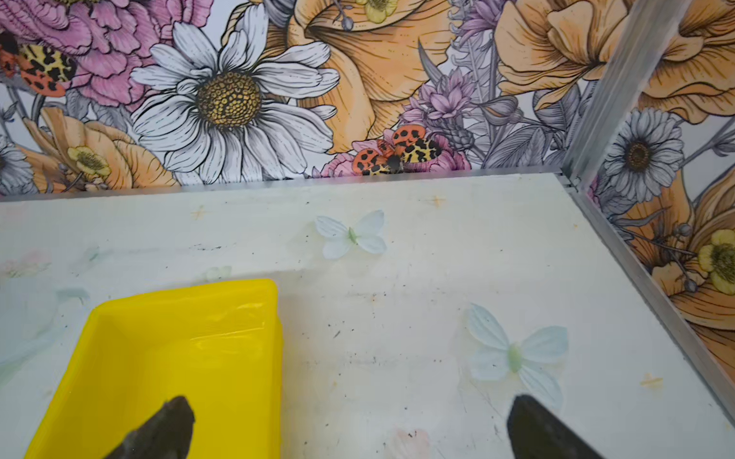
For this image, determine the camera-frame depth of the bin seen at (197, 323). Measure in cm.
In this image, the depth of the bin seen at (197, 323) is roughly 33 centimetres.

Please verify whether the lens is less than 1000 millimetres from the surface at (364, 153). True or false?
True

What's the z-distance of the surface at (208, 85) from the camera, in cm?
The range from the camera to the surface at (208, 85) is 46 centimetres.

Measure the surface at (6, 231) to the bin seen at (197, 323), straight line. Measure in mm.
As the crow flies, the surface at (6, 231) to the bin seen at (197, 323) is 433 millimetres.

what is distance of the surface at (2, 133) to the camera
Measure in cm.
Seen from the camera, the surface at (2, 133) lies at a depth of 49 centimetres.

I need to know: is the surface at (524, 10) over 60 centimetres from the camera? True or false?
False

